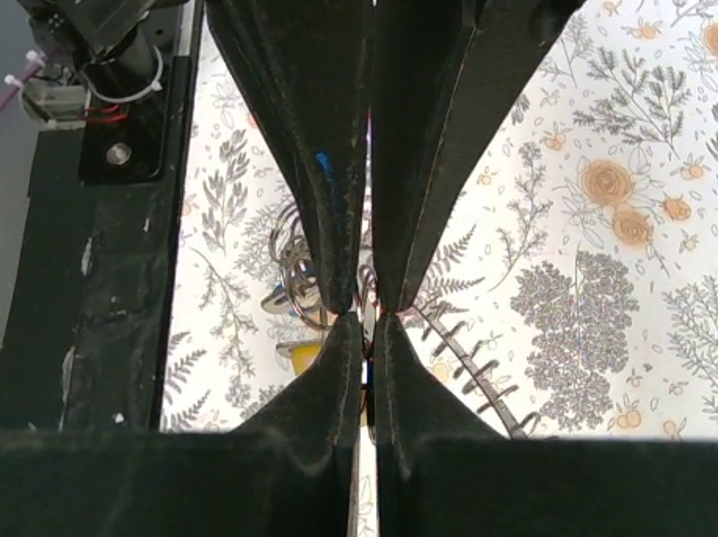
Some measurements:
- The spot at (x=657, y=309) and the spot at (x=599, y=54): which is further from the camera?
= spot at (x=599, y=54)
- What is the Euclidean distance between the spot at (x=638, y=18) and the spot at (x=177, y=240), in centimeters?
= 44
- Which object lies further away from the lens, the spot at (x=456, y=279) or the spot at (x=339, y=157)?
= spot at (x=456, y=279)
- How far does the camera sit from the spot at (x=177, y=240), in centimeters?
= 49
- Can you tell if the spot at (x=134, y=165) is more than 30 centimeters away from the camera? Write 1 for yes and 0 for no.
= 1
